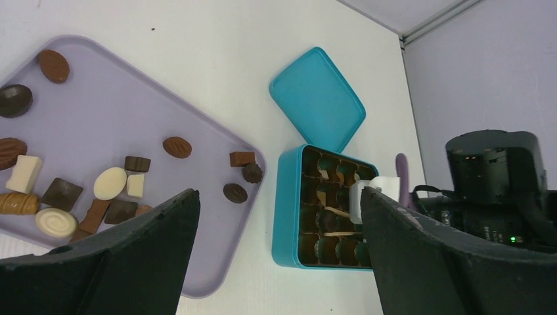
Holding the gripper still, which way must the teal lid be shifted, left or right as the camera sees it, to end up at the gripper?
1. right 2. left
2
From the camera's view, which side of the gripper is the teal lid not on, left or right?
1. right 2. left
2
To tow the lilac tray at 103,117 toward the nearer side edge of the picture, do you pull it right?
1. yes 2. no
2
